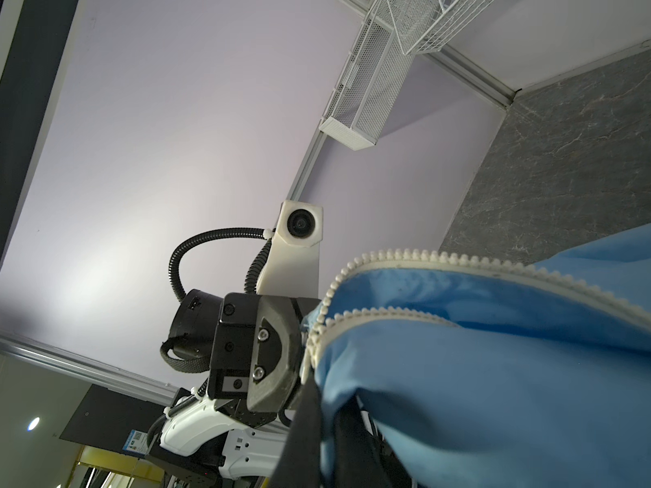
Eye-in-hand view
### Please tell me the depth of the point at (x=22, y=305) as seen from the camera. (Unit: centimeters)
around 65.2 centimeters

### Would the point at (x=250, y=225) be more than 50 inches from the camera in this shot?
no

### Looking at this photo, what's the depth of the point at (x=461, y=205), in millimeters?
around 712 millimeters

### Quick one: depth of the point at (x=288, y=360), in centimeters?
around 15.5 centimeters

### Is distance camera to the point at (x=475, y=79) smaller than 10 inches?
no

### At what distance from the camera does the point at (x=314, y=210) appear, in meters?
around 0.197 meters

